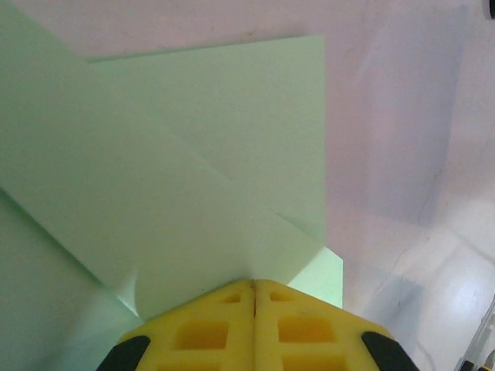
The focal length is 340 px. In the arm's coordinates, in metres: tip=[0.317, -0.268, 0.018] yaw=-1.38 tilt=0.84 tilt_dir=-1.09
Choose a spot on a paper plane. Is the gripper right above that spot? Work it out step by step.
Paper plane: at (171, 188)
Going straight down, the gripper lands at: (247, 293)
Gap right in the image: about -0.023 m
Gap up in the image: about 0.036 m
Image right, in the arm's axes = (cos(yaw), sin(yaw)) = (cos(-1.38), sin(-1.38)) = (0.190, -0.982)
Image up, in the arm's axes = (-sin(yaw), cos(yaw)) = (0.982, 0.190)
Move = gap right * image right + gap up * image up = -0.023 * (0.190, -0.982) + 0.036 * (0.982, 0.190) = (0.031, 0.029) m
Target = tip + move = (0.317, -0.268) + (0.031, 0.029) = (0.348, -0.239) m
Distance to move = sqrt(0.031^2 + 0.029^2) = 0.042 m
Lined up (within 0.02 m)? 0.042 >= 0.02, so no
